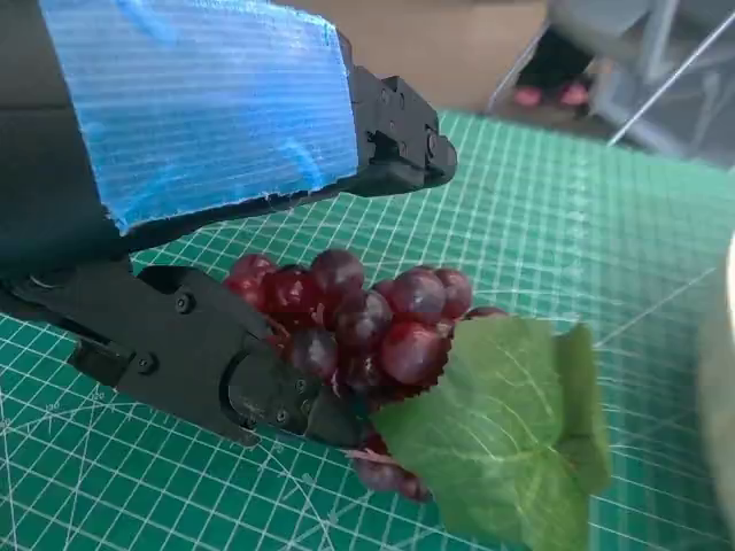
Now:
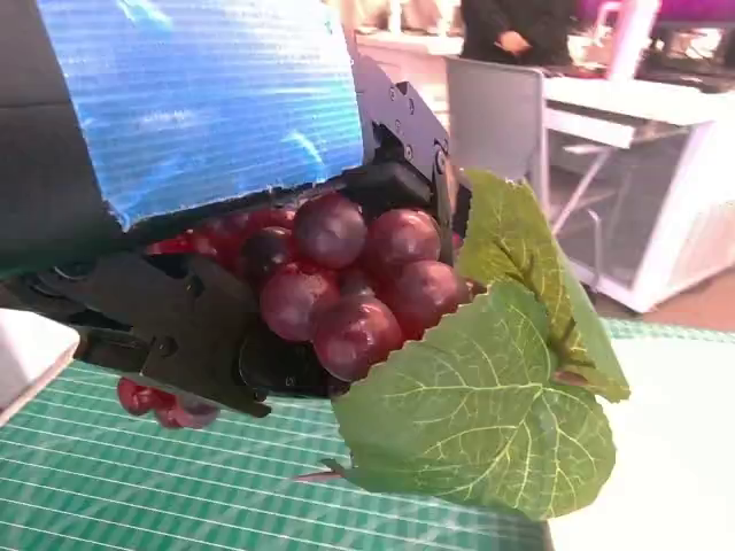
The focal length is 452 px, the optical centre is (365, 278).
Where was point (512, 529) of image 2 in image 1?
[639, 389]
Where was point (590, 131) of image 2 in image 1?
out of view
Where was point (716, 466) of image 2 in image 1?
out of view
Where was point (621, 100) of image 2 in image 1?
out of view
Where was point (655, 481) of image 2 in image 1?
out of view
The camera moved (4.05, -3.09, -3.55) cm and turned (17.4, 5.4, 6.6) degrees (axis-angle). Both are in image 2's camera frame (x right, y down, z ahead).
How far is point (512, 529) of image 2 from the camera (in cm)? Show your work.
Match in image 1: (639, 389)
Lens distortion: small
Corrected for the turn = (639, 389) rotated by (-17.4, -5.4, -6.6) degrees = (631, 506)
Disparity in x = 631 - 512 = 119 px
Pixels from centre = 631 - 365 = 266 px
Depth = (focal length * move right - pixels from centre * move ahead) / disparity = (452 * 4.05 - 266 * (-3.55)) / 119 = (1830.6 - (-944.3)) / 119 = 2774.9 / 119 = 23.3 cm
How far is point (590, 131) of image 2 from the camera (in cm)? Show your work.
Match in image 1: out of view, so can't triangulate
Depth by eye ≈ 150.6 cm
